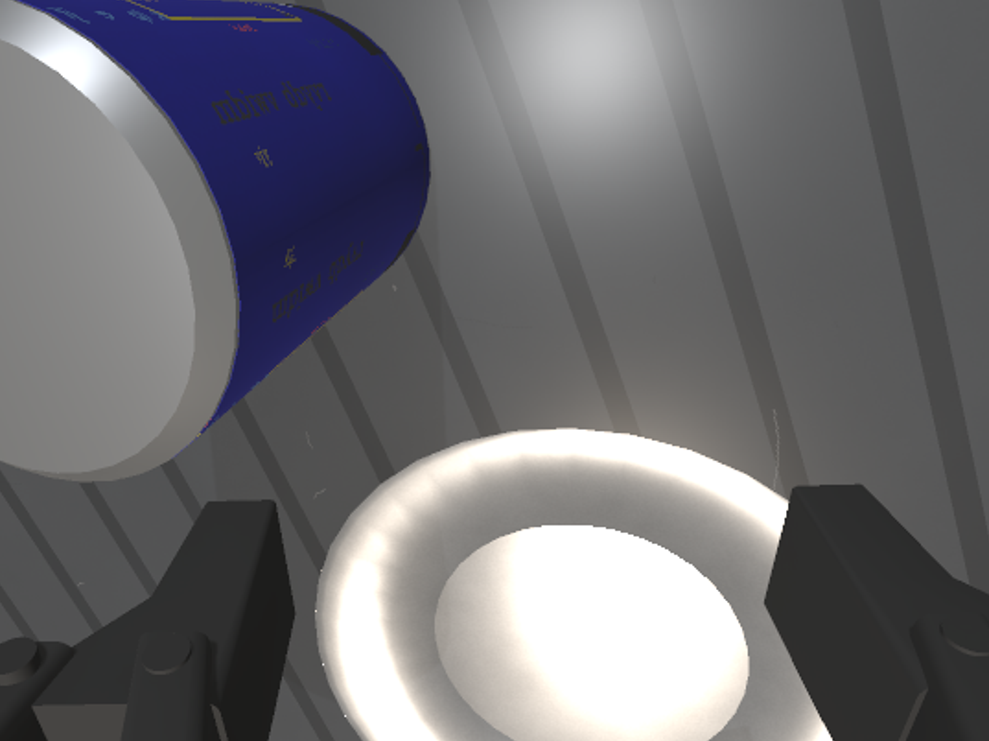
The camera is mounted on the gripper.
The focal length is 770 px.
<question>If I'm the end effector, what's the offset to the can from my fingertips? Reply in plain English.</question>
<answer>The hand-frame displacement from the fingertips to the can is 5.5 centimetres left, 4.1 centimetres up and 2.1 centimetres forward.</answer>
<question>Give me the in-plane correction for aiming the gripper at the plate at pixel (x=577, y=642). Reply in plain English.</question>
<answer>The in-plane displacement between the gripper axis and the plate amounts to 3.2 centimetres right and 12.3 centimetres down.</answer>
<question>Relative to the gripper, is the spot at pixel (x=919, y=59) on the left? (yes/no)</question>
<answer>No</answer>
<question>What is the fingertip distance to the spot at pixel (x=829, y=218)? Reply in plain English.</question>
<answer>The separation between the fingertips and the spot at pixel (x=829, y=218) measures 12.6 centimetres.</answer>
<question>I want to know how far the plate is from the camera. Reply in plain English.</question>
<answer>From the lens, the plate is about 24.7 centimetres away.</answer>
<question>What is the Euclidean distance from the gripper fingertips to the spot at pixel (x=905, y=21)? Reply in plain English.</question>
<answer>From the end effector fingertips to the spot at pixel (x=905, y=21) it is 14.3 centimetres.</answer>
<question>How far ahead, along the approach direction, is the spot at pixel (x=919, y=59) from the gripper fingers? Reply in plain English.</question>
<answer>Along the gripper's pointing direction, the spot at pixel (x=919, y=59) lies ahead of the fingertips by 9.8 centimetres.</answer>
